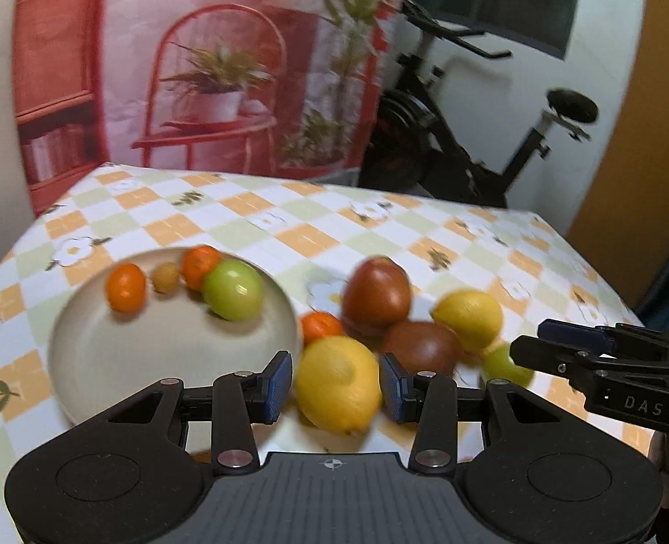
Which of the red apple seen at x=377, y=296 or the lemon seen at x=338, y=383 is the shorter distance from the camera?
The lemon is closest.
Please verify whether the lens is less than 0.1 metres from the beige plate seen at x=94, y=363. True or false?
false
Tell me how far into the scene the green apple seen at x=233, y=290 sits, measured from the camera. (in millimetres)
The green apple seen at x=233, y=290 sits about 243 millimetres away.
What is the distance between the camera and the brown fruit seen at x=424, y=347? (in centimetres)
Roughly 21.2 centimetres.
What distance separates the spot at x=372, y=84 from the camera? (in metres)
1.171 metres or so.
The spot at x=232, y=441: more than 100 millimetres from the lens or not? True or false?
false
